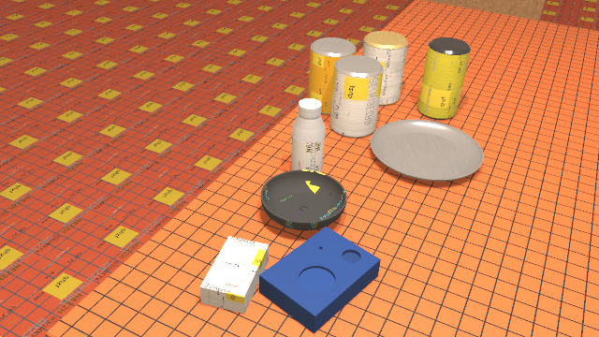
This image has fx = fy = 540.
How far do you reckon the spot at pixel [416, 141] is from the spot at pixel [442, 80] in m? 0.11 meters
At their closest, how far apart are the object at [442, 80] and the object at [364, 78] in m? 0.09 meters
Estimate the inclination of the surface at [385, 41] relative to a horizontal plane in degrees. 2°
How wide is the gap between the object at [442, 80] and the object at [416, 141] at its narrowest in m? 0.03 meters
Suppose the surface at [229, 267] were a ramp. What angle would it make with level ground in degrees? 0°
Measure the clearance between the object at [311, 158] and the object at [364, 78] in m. 0.10 meters
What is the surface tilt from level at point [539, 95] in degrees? 0°
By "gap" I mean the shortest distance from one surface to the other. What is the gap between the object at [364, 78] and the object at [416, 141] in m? 0.01 meters
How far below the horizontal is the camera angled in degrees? 35°
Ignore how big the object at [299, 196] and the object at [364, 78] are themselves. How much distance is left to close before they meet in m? 0.15 meters
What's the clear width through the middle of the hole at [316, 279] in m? 0.04 meters
